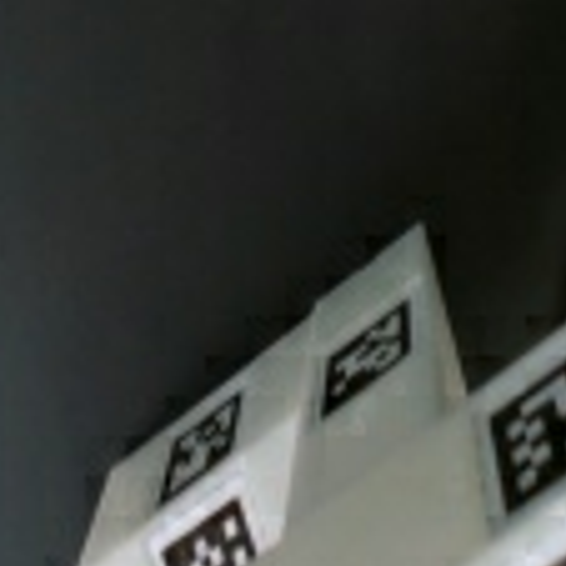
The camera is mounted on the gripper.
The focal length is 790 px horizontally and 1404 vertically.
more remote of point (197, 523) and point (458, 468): Point (197, 523).
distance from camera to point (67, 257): 8.2 inches.
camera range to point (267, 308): 8.1 inches.
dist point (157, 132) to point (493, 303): 3.4 inches.
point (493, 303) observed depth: 7.7 inches.
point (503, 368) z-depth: 7.8 inches.
